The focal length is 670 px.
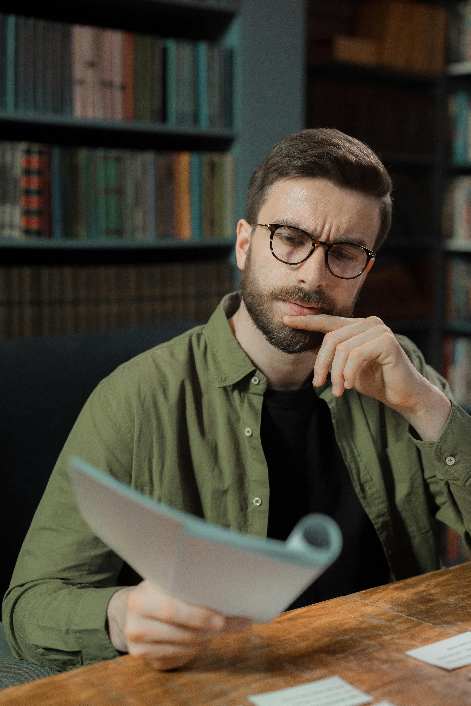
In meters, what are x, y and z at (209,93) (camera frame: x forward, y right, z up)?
(2.39, -0.09, 0.93)

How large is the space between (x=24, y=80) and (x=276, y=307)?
1405 mm

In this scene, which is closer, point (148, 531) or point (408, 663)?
point (148, 531)

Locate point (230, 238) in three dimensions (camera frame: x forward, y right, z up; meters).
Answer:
(2.50, -0.02, 0.43)

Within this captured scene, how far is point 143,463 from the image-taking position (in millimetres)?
1055

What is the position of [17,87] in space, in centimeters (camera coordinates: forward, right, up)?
(207, -67, 82)

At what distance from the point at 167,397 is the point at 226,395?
11 cm

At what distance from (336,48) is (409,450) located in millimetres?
2006

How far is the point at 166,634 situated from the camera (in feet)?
2.05

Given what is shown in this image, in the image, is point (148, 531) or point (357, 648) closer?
point (148, 531)

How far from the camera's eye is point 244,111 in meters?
2.42

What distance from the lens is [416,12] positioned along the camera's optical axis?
9.30ft

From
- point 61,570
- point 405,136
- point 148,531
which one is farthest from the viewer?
point 405,136

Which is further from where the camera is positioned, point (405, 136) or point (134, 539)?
point (405, 136)

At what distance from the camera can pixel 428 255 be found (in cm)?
315

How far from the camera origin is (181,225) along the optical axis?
2.42m

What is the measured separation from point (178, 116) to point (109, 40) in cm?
33

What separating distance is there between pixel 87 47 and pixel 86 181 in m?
0.42

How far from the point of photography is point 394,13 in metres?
2.82

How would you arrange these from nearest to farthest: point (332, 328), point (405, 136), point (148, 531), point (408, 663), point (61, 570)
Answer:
point (148, 531) < point (408, 663) < point (61, 570) < point (332, 328) < point (405, 136)

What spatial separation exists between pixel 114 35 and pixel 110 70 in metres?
0.11

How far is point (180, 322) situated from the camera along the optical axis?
1.71 m

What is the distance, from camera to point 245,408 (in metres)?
1.17
